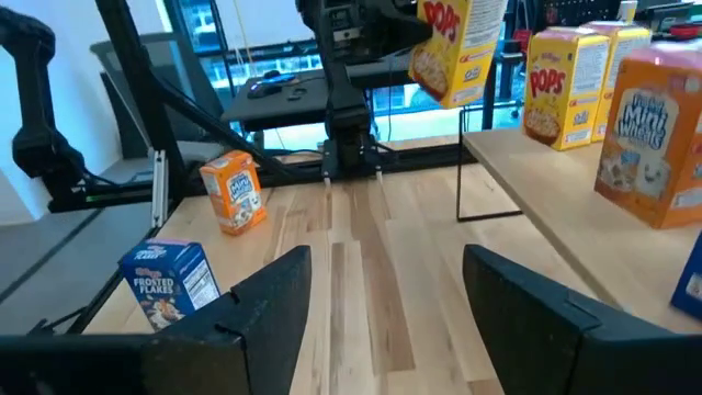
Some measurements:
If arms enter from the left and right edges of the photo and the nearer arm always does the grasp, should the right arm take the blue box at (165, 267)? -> no
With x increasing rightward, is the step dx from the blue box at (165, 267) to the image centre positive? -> yes
